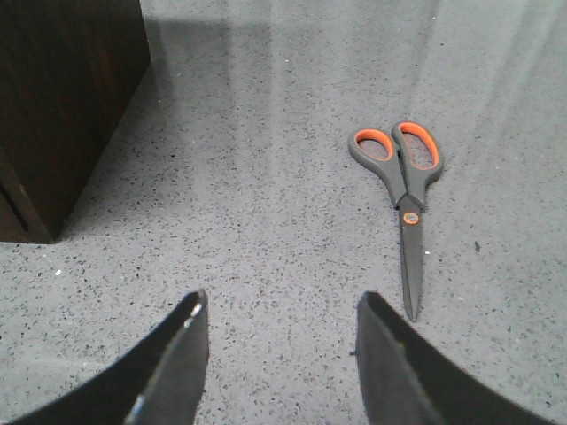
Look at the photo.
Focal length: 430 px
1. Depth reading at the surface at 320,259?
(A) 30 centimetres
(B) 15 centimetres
A
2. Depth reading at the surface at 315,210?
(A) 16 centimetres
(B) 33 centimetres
B
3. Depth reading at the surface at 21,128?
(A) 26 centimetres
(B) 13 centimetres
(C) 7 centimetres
A
